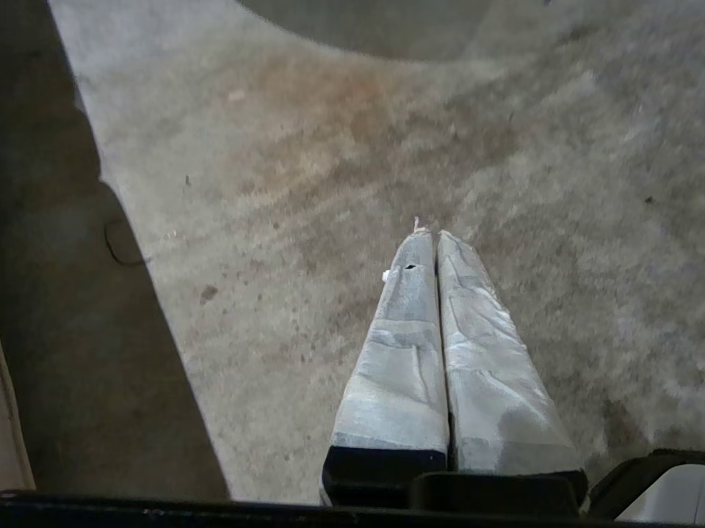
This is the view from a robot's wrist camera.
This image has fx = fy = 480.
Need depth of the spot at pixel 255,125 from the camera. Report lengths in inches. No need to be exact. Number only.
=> 31
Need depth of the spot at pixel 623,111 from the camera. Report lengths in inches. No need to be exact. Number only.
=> 29
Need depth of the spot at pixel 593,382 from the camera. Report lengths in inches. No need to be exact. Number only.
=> 24
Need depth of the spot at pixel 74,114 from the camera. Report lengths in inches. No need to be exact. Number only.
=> 33
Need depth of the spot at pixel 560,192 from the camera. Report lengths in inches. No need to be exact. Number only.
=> 28
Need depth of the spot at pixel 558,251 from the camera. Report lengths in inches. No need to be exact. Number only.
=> 27
